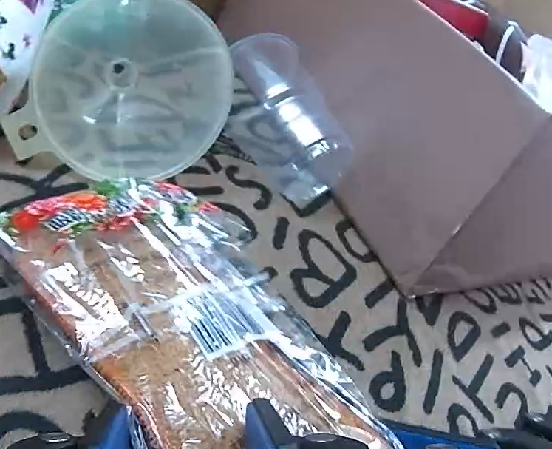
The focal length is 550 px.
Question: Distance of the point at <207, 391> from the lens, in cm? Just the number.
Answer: 15.2

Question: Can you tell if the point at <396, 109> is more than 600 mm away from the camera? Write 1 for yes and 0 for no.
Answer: 0

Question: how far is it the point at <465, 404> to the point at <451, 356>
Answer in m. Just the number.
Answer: 0.028

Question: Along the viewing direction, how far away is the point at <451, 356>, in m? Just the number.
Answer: 0.260

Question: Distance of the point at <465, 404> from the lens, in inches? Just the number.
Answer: 9.4

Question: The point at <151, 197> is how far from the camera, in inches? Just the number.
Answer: 8.3

